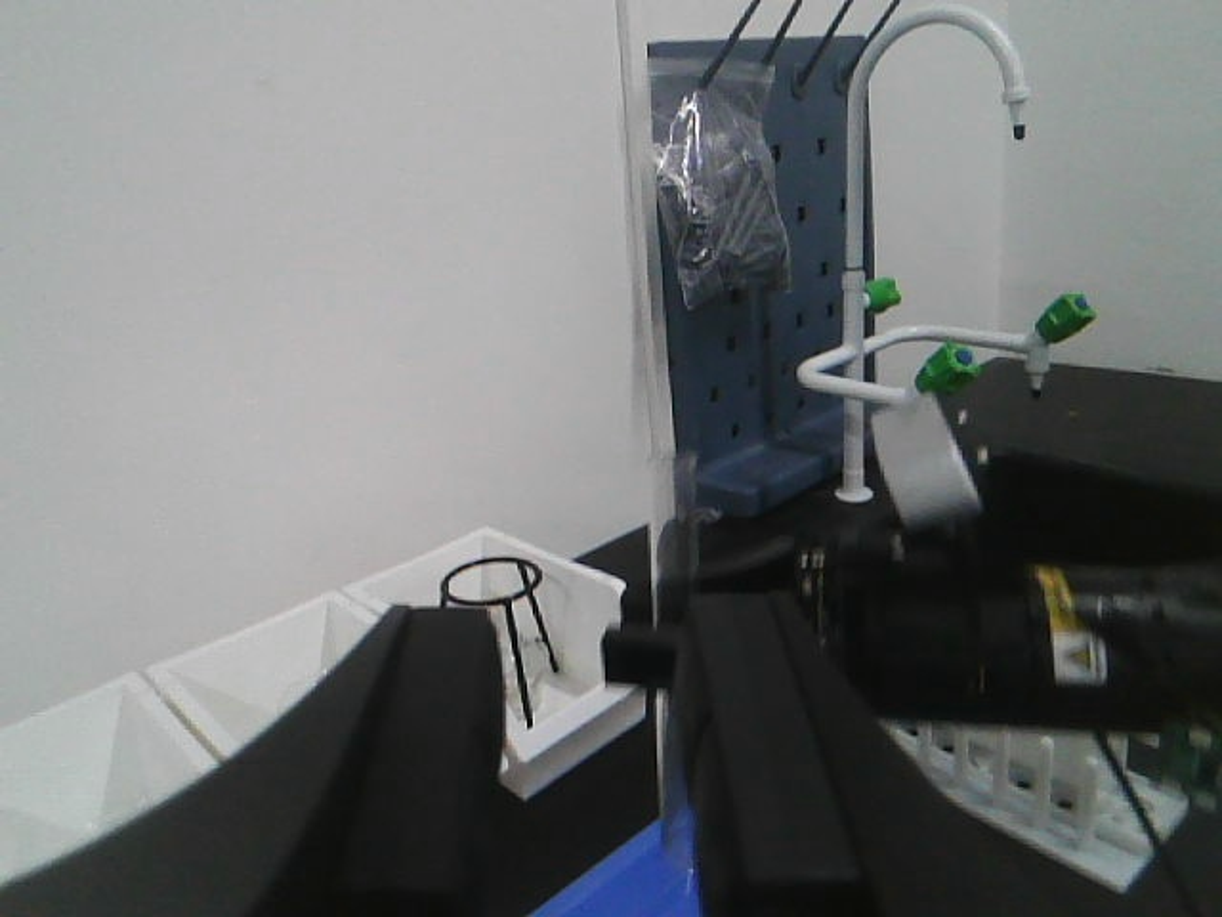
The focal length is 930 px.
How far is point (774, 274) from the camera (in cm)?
107.8
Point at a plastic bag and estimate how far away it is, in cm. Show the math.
Location: (722, 224)
Opposite edges: (710, 84), (729, 289)
Size in pixels = sqrt((729 - 710)**2 + (289 - 84)**2) = 206 px
Actual size ~ 22.9 cm
Distance from the camera = focal length * actual size / size in pixels = 930 * 22.9 / 206 = 103.4 cm
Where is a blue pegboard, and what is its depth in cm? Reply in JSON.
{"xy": [760, 434], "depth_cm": 120.5}
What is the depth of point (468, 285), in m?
0.907
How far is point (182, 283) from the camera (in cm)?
73.0
